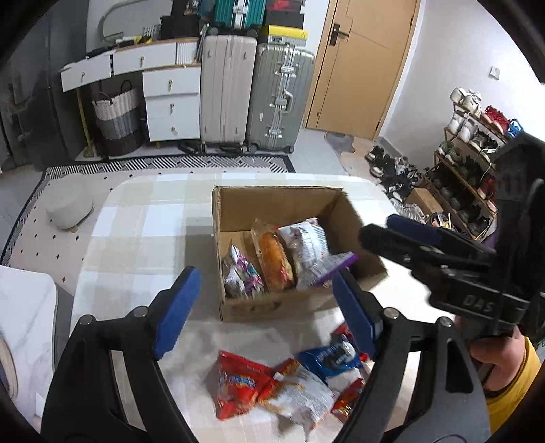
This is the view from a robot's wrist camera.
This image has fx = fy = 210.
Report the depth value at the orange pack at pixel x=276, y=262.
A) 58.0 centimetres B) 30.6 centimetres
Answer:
B)
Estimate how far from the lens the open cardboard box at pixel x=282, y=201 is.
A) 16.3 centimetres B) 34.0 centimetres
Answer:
B)
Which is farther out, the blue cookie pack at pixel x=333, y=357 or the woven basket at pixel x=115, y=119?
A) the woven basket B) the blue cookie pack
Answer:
A)
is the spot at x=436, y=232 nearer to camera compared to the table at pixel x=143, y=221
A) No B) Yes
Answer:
B)
